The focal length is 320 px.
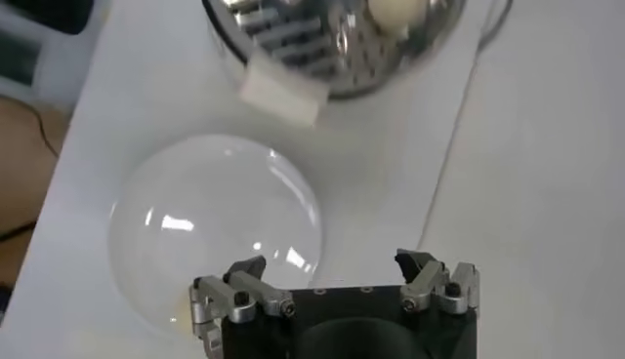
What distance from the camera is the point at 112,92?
0.455m

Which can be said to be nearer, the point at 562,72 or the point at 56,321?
the point at 56,321

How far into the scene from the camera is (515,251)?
2.202 ft

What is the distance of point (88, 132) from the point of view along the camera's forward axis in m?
0.450

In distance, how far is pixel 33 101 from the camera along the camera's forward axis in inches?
33.20

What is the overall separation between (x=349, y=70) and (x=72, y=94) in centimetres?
84.8

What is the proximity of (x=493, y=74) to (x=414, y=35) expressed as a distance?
338 mm

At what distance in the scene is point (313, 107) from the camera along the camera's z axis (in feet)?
1.128

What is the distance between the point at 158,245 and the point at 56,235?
0.134 metres

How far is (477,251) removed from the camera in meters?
0.644

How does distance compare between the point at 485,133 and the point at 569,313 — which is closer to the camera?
the point at 485,133

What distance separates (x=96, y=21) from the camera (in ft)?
2.823

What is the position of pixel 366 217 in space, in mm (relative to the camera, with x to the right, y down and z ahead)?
(92, 56, 576)

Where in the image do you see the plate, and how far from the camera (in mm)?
(215, 234), 502 mm

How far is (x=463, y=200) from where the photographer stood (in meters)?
0.629

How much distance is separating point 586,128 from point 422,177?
16.70 inches

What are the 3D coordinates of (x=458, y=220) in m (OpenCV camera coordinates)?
(0.282, 0.069, 0.629)
